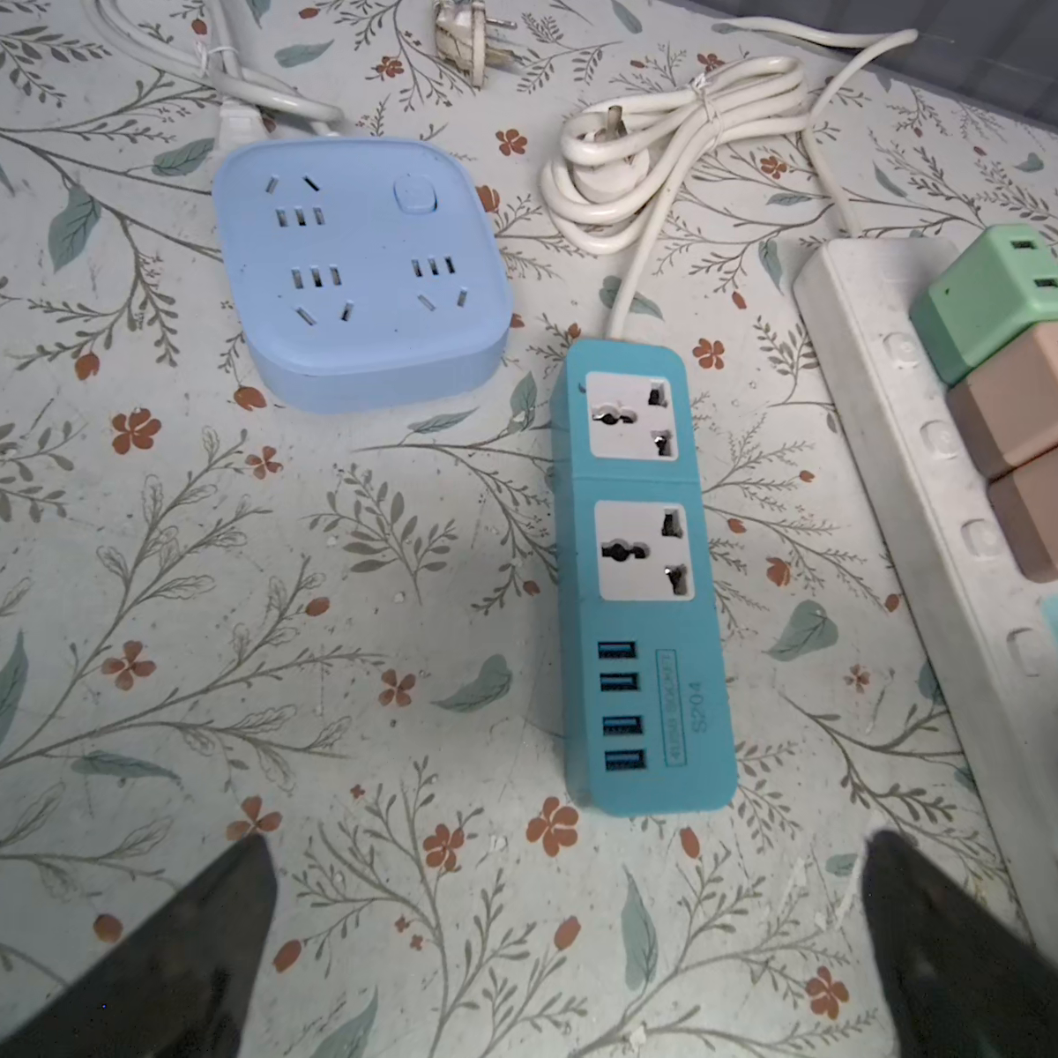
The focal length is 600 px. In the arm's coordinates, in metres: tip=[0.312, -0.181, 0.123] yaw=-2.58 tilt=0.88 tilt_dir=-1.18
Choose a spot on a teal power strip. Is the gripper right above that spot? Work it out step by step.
Teal power strip: at (651, 747)
Going straight down, the gripper lands at: (493, 833)
Error right in the picture ≈ 0.044 m
Error up in the picture ≈ 0.023 m
Picture right, in the arm's axes = (cos(yaw), sin(yaw)) = (cos(-2.58), sin(-2.58)) = (-0.846, -0.533)
Picture up, in the arm's axes = (-sin(yaw), cos(yaw)) = (0.533, -0.846)
Move = error right * picture right + error up * picture up = 0.044 * (-0.846, -0.533) + 0.023 * (0.533, -0.846) = (-0.025, -0.043) m
Target = tip + move = (0.312, -0.181) + (-0.025, -0.043) = (0.287, -0.224) m
Length of the move = sqrt((-0.025)^2 + (-0.043)^2) = 0.050 m
Lined up (within 0.02 m)? 0.050 >= 0.02, so no
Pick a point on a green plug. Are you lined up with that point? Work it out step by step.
Green plug: at (1003, 288)
Going straight down, the gripper lands at: (493, 833)
Error right in the picture ≈ 0.179 m
Error up in the picture ≈ 0.176 m
Picture right, in the arm's axes = (cos(yaw), sin(yaw)) = (cos(-2.58), sin(-2.58)) = (-0.846, -0.533)
Picture up, in the arm's axes = (-sin(yaw), cos(yaw)) = (0.533, -0.846)
Move = error right * picture right + error up * picture up = 0.179 * (-0.846, -0.533) + 0.176 * (0.533, -0.846) = (-0.058, -0.244) m
Target = tip + move = (0.312, -0.181) + (-0.058, -0.244) = (0.254, -0.425) m
Length of the move = sqrt((-0.058)^2 + (-0.244)^2) = 0.251 m
Lined up (within 0.02 m)? 0.251 >= 0.02, so no
